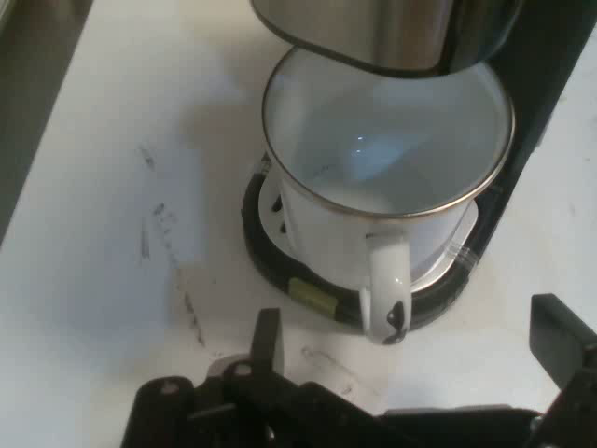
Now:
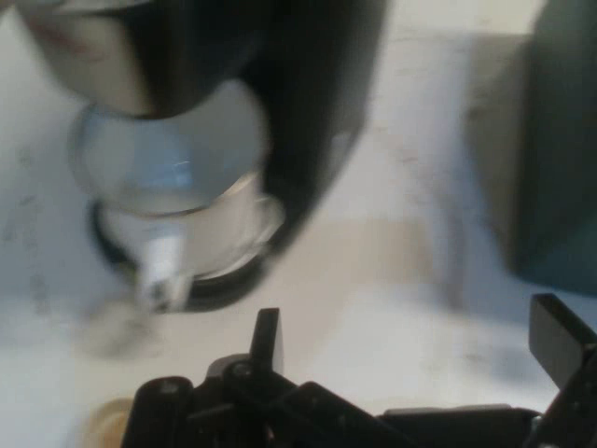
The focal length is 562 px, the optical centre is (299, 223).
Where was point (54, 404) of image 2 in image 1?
out of view
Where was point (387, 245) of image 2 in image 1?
out of view
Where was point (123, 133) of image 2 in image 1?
[312, 112]
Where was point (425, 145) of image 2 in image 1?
out of view
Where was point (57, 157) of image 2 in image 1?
[186, 155]
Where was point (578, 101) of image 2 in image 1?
out of view
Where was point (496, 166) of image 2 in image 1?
out of view
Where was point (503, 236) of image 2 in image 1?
out of view
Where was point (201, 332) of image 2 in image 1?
[394, 359]
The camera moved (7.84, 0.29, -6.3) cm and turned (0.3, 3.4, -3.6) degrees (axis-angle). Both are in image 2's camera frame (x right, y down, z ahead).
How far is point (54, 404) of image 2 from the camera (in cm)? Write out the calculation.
Match in image 1: out of view, so can't triangulate
Depth ≈ 29.5 cm
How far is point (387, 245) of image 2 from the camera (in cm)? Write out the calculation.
Match in image 1: out of view, so can't triangulate
Depth ≈ 35.3 cm
